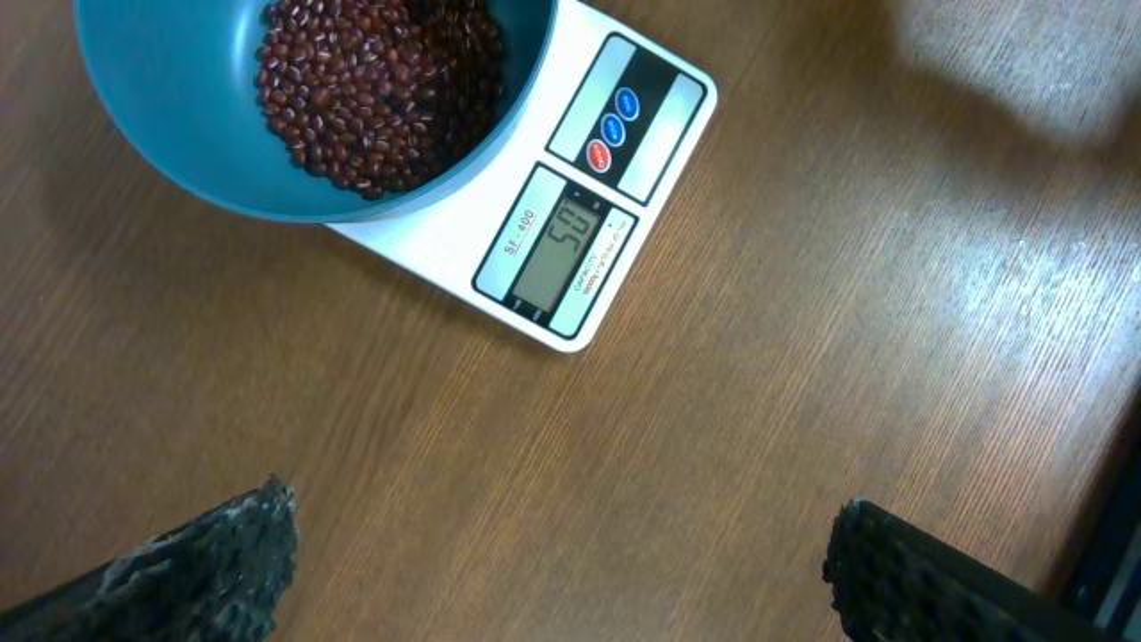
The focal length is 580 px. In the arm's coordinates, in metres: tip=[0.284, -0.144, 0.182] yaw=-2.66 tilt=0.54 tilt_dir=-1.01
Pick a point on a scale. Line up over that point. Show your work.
Scale: at (525, 238)
Where the gripper would land: (589, 423)
Gap right in the image: about -0.030 m
Gap up in the image: about 0.087 m
Image right, in the arm's axes = (cos(yaw), sin(yaw)) = (cos(-2.66), sin(-2.66)) = (-0.886, -0.463)
Image up, in the arm's axes = (-sin(yaw), cos(yaw)) = (0.463, -0.886)
Move = gap right * image right + gap up * image up = -0.030 * (-0.886, -0.463) + 0.087 * (0.463, -0.886) = (0.067, -0.063) m
New position = tip + move = (0.284, -0.144) + (0.067, -0.063) = (0.351, -0.207) m
Distance to move = sqrt(0.067^2 + (-0.063)^2) = 0.092 m
Lined up before the move (within 0.02 m)? 0.092 >= 0.02, so no
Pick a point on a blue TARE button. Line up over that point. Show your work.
Blue TARE button: at (628, 104)
Where the gripper would land: (589, 423)
Gap right in the image: about 0.018 m
Gap up in the image: about 0.153 m
Image right, in the arm's axes = (cos(yaw), sin(yaw)) = (cos(-2.66), sin(-2.66)) = (-0.886, -0.463)
Image up, in the arm's axes = (-sin(yaw), cos(yaw)) = (0.463, -0.886)
Move = gap right * image right + gap up * image up = 0.018 * (-0.886, -0.463) + 0.153 * (0.463, -0.886) = (0.055, -0.144) m
New position = tip + move = (0.284, -0.144) + (0.055, -0.144) = (0.339, -0.288) m
Distance to move = sqrt(0.055^2 + (-0.144)^2) = 0.154 m
Lined up before the move (within 0.02 m)? 0.154 >= 0.02, so no
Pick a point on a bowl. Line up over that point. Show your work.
Bowl: at (168, 47)
Where the gripper would land: (589, 423)
Gap right in the image: about -0.166 m
Gap up in the image: about 0.151 m
Image right, in the arm's axes = (cos(yaw), sin(yaw)) = (cos(-2.66), sin(-2.66)) = (-0.886, -0.463)
Image up, in the arm's axes = (-sin(yaw), cos(yaw)) = (0.463, -0.886)
Move = gap right * image right + gap up * image up = -0.166 * (-0.886, -0.463) + 0.151 * (0.463, -0.886) = (0.217, -0.057) m
New position = tip + move = (0.284, -0.144) + (0.217, -0.057) = (0.501, -0.201) m
Distance to move = sqrt(0.217^2 + (-0.057)^2) = 0.224 m
Lined up before the move (within 0.02 m)? 0.224 >= 0.02, so no
